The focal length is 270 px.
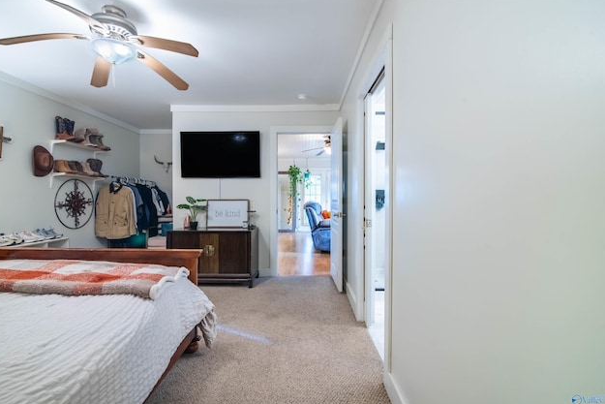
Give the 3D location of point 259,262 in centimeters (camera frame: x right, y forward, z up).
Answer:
(-61, 389, -86)

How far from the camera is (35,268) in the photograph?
1.57 m

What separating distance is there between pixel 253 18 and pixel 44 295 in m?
2.07

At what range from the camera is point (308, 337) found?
7.16 ft

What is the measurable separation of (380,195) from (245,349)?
240 centimetres

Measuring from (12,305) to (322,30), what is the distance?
2447 millimetres

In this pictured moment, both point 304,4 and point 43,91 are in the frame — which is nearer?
point 304,4

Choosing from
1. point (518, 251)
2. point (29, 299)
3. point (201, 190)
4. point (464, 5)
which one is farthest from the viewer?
point (201, 190)

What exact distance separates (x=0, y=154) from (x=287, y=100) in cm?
309

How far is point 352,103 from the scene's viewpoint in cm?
282

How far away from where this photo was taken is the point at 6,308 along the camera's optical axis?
3.84 ft

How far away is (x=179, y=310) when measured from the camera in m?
1.52

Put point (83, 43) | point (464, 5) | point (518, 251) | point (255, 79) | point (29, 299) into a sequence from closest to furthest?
point (518, 251) < point (464, 5) < point (29, 299) < point (83, 43) < point (255, 79)

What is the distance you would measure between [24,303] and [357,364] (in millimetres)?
1856

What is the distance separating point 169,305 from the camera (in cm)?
144

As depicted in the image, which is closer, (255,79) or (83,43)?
(83,43)

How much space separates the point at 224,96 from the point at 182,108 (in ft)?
2.53

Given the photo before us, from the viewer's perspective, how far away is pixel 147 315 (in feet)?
3.94

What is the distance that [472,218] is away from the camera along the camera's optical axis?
2.62ft

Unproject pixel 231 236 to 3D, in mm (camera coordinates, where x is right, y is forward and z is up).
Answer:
(-884, 3386, -435)

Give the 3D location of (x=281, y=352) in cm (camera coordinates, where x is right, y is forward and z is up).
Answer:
(-16, 198, -109)

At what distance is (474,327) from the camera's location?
2.59 ft

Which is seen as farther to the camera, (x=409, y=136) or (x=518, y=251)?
(x=409, y=136)
